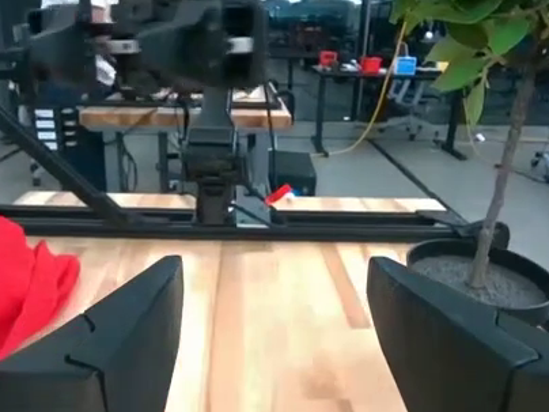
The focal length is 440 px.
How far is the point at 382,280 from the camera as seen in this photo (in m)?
0.101

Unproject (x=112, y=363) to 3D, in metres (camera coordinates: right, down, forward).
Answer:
(-0.022, 0.022, 0.059)

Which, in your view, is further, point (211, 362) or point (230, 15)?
point (211, 362)

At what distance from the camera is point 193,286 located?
525 millimetres

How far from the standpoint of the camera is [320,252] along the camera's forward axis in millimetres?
619

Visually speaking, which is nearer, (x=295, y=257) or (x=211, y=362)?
(x=211, y=362)

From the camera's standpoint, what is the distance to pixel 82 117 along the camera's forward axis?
154.4cm

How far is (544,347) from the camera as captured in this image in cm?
6.6

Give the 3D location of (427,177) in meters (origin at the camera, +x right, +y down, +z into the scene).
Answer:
(1.230, -0.233, 3.673)

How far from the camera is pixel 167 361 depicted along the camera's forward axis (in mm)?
88

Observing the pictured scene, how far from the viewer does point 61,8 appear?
30.8 centimetres

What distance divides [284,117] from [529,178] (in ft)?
9.879

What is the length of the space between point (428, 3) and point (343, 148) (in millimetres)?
4016

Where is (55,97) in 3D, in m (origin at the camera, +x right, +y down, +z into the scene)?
(-0.825, -0.408, 1.598)

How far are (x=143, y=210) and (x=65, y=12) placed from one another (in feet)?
1.327

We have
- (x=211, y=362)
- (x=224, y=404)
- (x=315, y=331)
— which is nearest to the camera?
(x=224, y=404)

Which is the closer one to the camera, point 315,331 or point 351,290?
point 315,331

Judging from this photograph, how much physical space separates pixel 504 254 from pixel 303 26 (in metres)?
4.101

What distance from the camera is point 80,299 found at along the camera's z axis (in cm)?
48.2

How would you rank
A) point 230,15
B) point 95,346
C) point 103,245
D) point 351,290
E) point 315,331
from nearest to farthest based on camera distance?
point 95,346 → point 230,15 → point 315,331 → point 351,290 → point 103,245

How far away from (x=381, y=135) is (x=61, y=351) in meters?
4.866

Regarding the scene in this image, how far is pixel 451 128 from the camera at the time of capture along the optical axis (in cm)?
420.5

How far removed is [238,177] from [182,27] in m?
0.344
